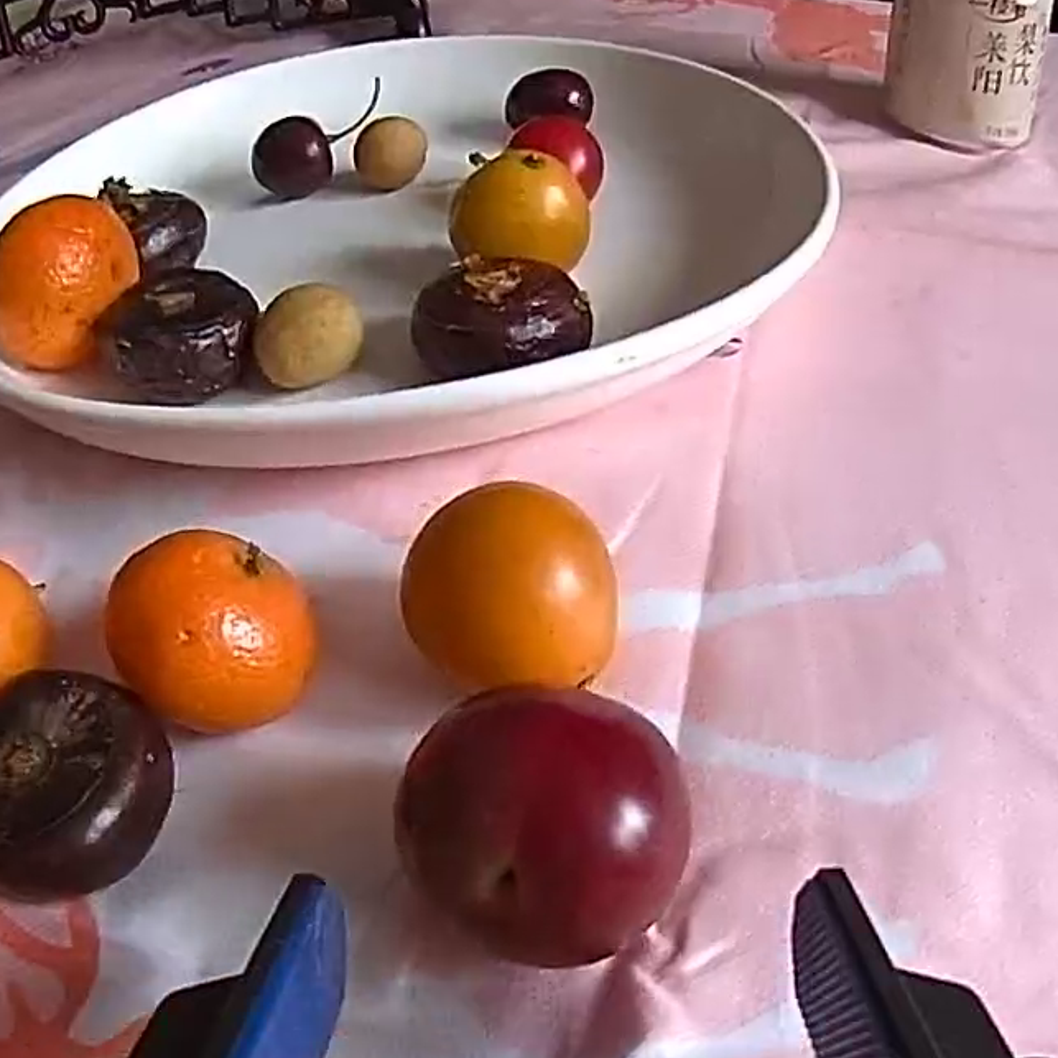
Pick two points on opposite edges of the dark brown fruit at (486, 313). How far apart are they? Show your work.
Physical size ~ 3.9 cm
Edges: (412, 328), (583, 294)
Apparent size = sqrt((583 - 412)**2 + (328 - 294)**2) = 174 px
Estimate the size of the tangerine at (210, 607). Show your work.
Physical size ~ 3.4 cm
Edges: (210, 530), (210, 733)
Apparent size = 733 - 530 = 203 px
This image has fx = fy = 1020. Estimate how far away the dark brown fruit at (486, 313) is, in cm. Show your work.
Depth = focal length * physical size / apparent size = 1020 * 3.9 / 174 = 22.9 cm
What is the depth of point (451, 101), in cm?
34.0
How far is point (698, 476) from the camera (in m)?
0.214
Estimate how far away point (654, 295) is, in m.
0.258
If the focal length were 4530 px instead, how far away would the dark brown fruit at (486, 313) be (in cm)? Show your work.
Depth = focal length * physical size / apparent size = 4530 * 3.9 / 174 = 101.5 cm
